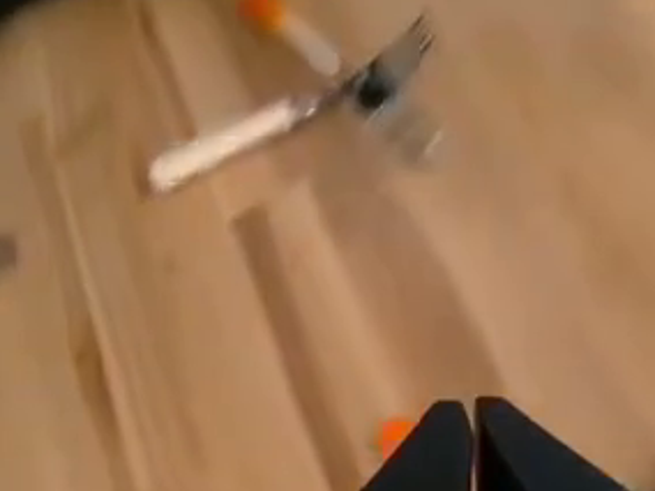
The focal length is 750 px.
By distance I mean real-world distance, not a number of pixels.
How far are the point at (400, 316) and the point at (259, 148) from each other?
approx 12.5 cm

How far are the point at (252, 259) and the point at (275, 457) from each other?
approx 9.9 cm

How far are the point at (102, 381) and the point at (377, 93) from each other?
approx 19.9 cm

Tell me which of the point at (360, 286) and the point at (259, 148) sits nearer to the lens.
the point at (360, 286)

If I'm looking through this camera, how far away is the point at (102, 381)?
Its depth is about 38.0 cm.

The point at (275, 457) or the point at (377, 93), farther from camera?
It would be the point at (377, 93).

I need to know: is the point at (252, 259) over 30 cm from the camera?
Yes.

Range to the point at (400, 316)?
The camera is 33.4 cm from the point at (400, 316).

